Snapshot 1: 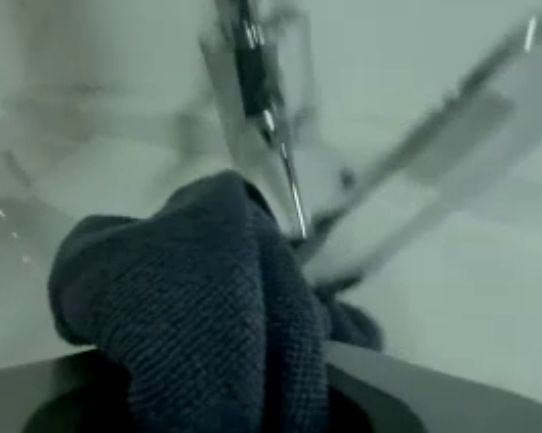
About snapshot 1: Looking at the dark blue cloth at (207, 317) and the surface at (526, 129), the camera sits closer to the dark blue cloth at (207, 317).
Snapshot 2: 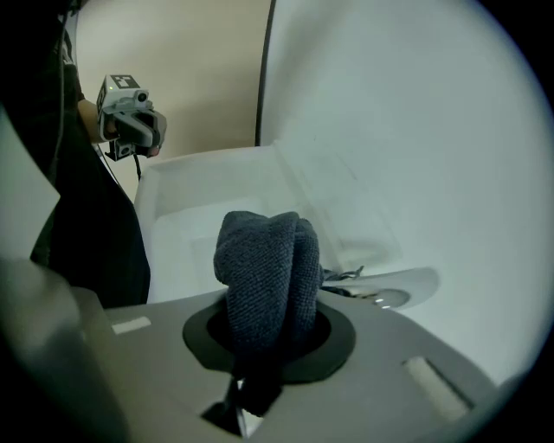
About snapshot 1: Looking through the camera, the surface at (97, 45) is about twenty-five centimetres away.
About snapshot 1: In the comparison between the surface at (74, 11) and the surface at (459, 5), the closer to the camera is the surface at (459, 5).
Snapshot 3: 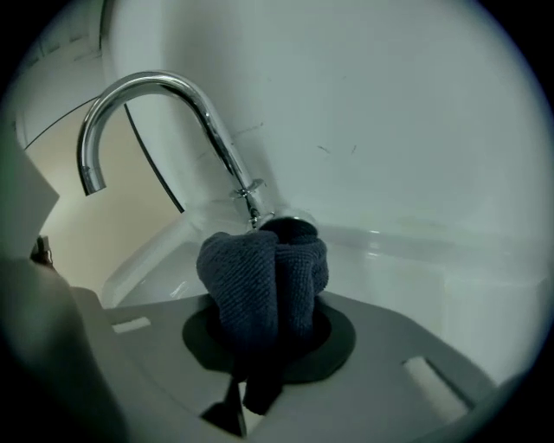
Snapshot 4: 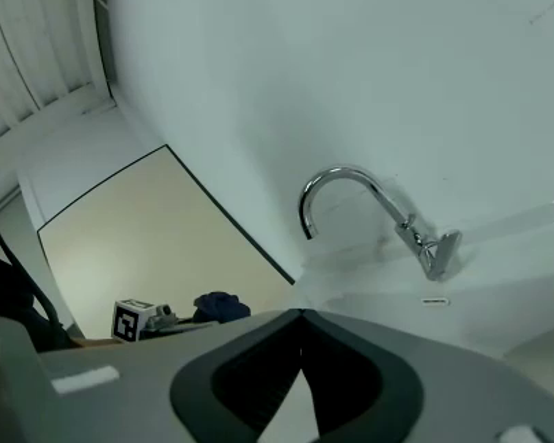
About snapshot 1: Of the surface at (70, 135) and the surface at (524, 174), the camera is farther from the surface at (70, 135).
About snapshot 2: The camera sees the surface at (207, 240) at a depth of thirty-six centimetres.
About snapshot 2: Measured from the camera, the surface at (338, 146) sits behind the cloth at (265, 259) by nineteen centimetres.
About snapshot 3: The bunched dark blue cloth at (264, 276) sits five centimetres from the camera.
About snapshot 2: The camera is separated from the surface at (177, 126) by forty-eight centimetres.
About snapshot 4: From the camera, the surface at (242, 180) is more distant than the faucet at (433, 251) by forty-eight centimetres.
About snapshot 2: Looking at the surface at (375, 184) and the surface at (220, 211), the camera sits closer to the surface at (375, 184).
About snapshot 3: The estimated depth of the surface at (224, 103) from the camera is fifteen centimetres.
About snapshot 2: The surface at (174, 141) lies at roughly fifty-three centimetres from the camera.
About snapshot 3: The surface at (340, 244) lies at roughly sixteen centimetres from the camera.
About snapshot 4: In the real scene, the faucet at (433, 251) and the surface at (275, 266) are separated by eighty-four centimetres, point to point.
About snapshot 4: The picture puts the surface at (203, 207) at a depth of one hundred nine centimetres.
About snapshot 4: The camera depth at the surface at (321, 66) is twenty-nine centimetres.
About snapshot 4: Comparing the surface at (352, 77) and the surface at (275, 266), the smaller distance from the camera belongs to the surface at (352, 77).
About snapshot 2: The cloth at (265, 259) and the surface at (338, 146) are thirty centimetres apart.
